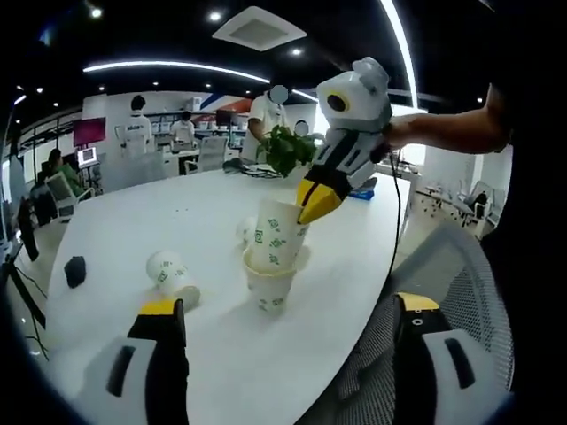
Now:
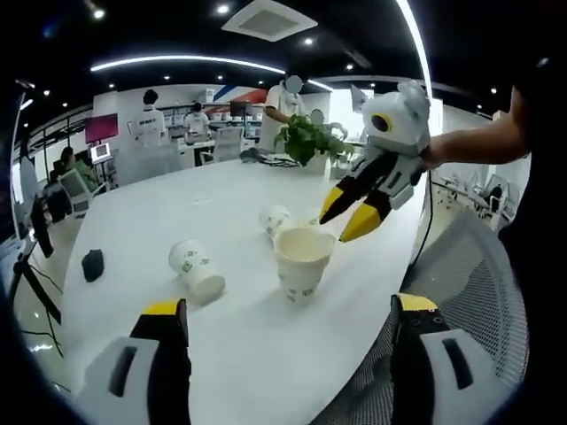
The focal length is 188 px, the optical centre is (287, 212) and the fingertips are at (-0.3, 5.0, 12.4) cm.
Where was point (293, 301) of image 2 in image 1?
[266, 311]
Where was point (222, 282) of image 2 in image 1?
[197, 292]
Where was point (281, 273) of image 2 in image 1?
[250, 283]
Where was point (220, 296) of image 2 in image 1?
[195, 306]
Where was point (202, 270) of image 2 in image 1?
[177, 280]
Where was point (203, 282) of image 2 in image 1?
[178, 292]
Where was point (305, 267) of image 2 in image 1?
[274, 277]
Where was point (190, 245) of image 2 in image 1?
[167, 255]
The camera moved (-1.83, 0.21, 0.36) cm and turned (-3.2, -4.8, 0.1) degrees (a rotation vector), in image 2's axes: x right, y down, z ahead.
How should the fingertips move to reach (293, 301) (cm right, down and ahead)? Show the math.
Match in image 1: (266, 311)
Lens distortion: too large to triangulate
Estimated depth ~ 25.2 cm
Right of the camera ~ 0.9 cm
Down from the camera ~ 13.0 cm
From the fingertips = (right, down, depth) - fingertips = (0.9, 13.0, 25.2) - (-0.3, 5.0, 12.4) = (1.2, 8.0, 12.8) cm
Is that point where the fingertips would close? no
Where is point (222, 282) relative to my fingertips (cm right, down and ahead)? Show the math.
Match in image 1: (197, 292)
Lens distortion: too large to triangulate
Estimated depth ~ 24.9 cm
Right of the camera ~ -9.4 cm
Down from the camera ~ 10.2 cm
From the fingertips = (right, down, depth) - fingertips = (-9.4, 10.2, 24.9) - (-0.3, 5.0, 12.4) = (-9.1, 5.2, 12.5) cm
Is that point where the fingertips would close? no
